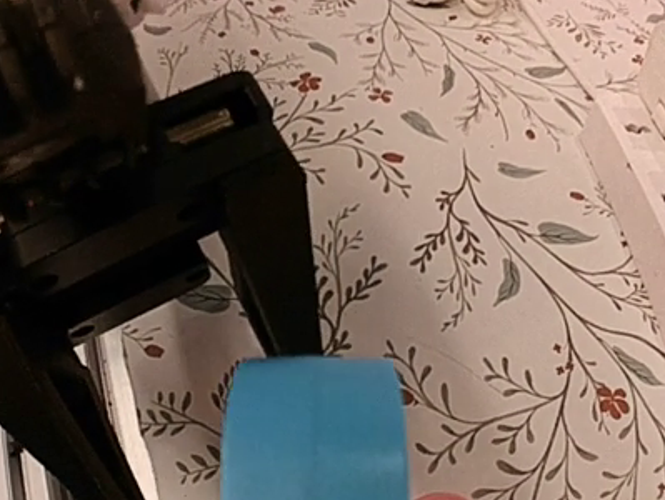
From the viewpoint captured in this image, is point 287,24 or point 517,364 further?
point 287,24

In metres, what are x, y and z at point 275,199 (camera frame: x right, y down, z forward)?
(-0.013, -0.012, 0.128)

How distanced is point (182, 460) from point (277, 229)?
121mm

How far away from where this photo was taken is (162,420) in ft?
0.69

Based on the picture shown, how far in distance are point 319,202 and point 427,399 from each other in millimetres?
112

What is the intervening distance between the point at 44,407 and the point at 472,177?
0.24m

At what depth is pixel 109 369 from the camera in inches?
8.89

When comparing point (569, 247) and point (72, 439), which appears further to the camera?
point (569, 247)

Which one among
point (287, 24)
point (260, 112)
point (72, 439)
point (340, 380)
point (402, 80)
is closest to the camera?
point (340, 380)

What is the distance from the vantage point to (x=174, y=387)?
0.22 m

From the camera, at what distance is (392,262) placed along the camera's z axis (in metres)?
0.26

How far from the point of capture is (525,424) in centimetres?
20.9

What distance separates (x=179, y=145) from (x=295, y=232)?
0.113ft

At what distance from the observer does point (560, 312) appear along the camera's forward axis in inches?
9.43

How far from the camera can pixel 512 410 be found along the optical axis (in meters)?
0.21

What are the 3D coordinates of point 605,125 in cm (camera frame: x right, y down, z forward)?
(14.7, -6.8, 27.8)

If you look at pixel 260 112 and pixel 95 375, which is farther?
pixel 95 375

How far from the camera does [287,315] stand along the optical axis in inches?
5.02

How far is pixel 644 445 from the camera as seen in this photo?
20.1 cm

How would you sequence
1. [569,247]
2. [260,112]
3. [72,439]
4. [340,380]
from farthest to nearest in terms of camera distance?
[569,247]
[260,112]
[72,439]
[340,380]

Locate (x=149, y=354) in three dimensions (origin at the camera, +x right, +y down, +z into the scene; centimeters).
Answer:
(-7.8, 4.4, 23.0)

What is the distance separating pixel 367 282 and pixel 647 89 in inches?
7.57
